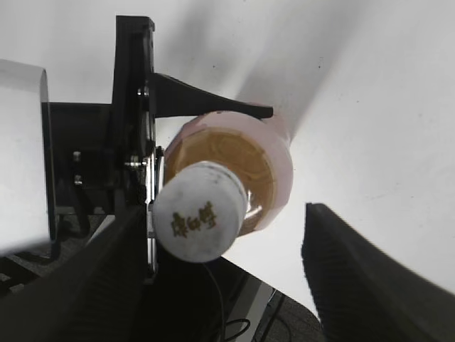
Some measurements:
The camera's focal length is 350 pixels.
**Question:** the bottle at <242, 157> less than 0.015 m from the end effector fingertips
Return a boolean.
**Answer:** false

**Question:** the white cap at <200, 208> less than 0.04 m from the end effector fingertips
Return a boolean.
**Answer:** true

